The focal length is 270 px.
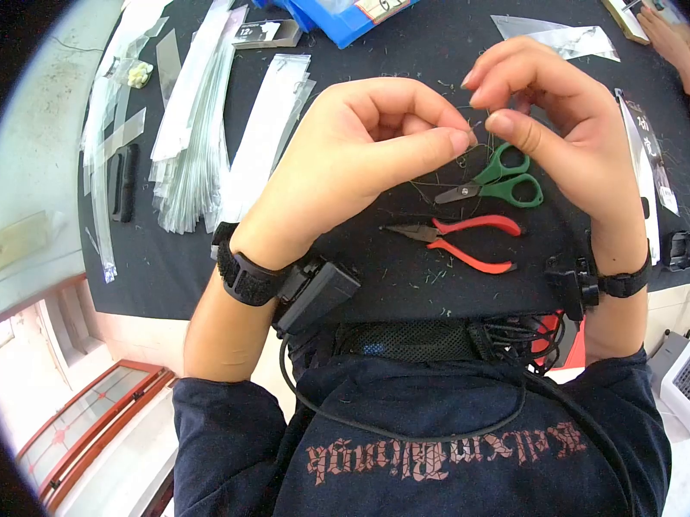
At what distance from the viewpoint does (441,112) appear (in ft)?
0.389

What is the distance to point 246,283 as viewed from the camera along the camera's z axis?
16.3cm

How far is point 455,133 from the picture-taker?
11.6 centimetres

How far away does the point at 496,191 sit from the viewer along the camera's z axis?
0.628ft

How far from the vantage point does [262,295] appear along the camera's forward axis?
17.5 cm

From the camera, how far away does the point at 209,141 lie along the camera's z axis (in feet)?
0.733

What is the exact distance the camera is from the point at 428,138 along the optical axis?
0.357 ft

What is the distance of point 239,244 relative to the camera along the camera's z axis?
155 mm

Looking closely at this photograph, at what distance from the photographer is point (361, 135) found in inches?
4.97
